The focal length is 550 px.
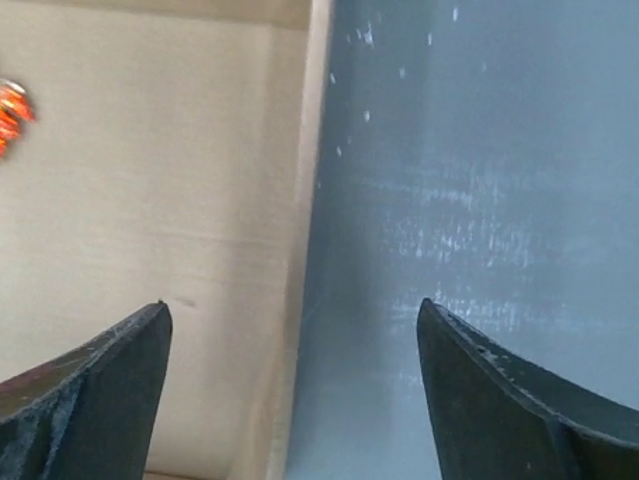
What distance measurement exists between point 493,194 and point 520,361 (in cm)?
11.7

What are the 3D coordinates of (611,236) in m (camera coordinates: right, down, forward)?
(0.112, -0.001, 0.212)

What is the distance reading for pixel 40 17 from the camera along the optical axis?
0.208 metres

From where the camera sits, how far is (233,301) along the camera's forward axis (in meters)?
0.215

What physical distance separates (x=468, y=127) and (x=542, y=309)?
7.6 cm

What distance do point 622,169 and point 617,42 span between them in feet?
0.155

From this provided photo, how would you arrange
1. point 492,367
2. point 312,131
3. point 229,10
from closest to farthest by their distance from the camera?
point 492,367 < point 312,131 < point 229,10

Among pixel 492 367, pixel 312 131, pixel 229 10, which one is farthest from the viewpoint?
pixel 229 10

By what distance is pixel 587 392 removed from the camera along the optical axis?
9.1cm

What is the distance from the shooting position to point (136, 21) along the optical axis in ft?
0.681

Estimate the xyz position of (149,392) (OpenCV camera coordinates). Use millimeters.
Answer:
(-40, 36, 130)

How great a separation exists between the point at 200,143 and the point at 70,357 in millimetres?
122

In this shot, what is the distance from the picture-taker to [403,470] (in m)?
0.220

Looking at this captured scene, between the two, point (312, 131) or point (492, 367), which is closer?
point (492, 367)

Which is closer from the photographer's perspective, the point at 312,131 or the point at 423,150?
the point at 312,131

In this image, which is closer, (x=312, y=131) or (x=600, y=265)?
(x=312, y=131)

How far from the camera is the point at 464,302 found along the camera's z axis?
215 millimetres

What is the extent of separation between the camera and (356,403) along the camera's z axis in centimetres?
21.8

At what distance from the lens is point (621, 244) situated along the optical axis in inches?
8.36

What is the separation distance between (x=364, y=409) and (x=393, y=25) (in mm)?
148

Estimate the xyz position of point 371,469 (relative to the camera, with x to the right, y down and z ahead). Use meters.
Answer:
(0.021, 0.092, 0.220)

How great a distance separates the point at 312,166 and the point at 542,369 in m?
0.080

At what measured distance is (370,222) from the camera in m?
0.213
